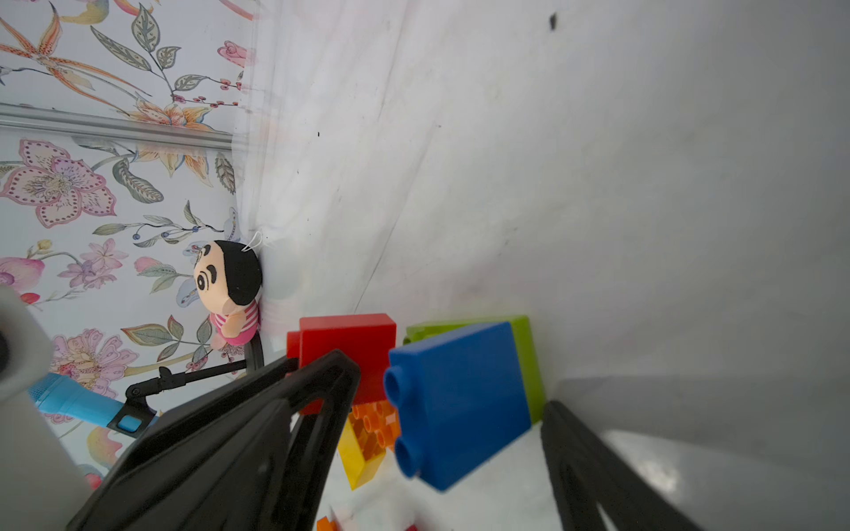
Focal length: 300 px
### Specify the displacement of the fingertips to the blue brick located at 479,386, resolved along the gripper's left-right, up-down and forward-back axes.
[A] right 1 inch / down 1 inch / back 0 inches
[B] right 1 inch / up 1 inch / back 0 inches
B

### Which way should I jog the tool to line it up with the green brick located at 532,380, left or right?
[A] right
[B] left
A

